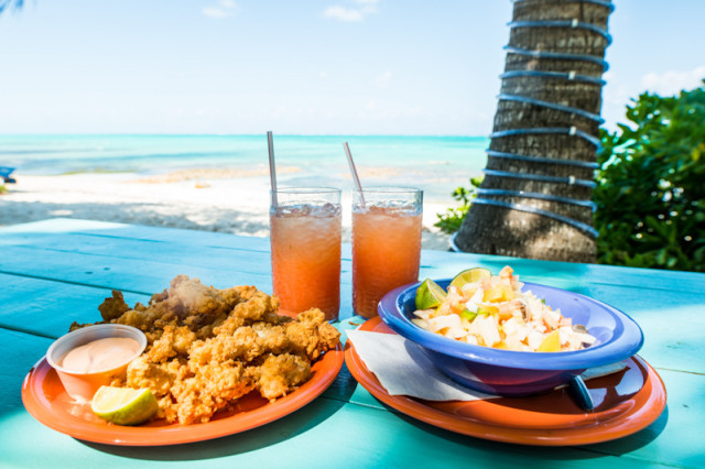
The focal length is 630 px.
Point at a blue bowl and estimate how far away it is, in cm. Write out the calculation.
Location: (519, 363)
Opposite edges: (382, 319), (640, 346)
Size in pixels = sqrt((640 - 382)^2 + (346 - 319)^2) = 259 px
Actual size ≈ 20.2 cm
Distance from the camera = focal length * actual size / size in pixels = 630 * 20.2 / 259 = 49.1 cm
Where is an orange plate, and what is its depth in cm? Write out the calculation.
Location: (163, 433)
Opposite edges: (33, 415), (333, 380)
Size in pixels = sqrt((333 - 33)^2 + (415 - 380)^2) = 302 px
Actual size ≈ 23.0 cm
Distance from the camera = focal length * actual size / size in pixels = 630 * 23.0 / 302 = 48.0 cm
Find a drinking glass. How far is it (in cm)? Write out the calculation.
Location: (306, 249)
Opposite edges: (303, 187), (308, 308)
Size in pixels = sqrt((308 - 303)^2 + (308 - 187)^2) = 121 px
Actual size ≈ 13.6 cm
Distance from the camera = focal length * actual size / size in pixels = 630 * 13.6 / 121 = 70.8 cm
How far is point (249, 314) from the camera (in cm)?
56.7
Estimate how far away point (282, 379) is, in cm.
50.1
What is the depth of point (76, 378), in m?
0.485
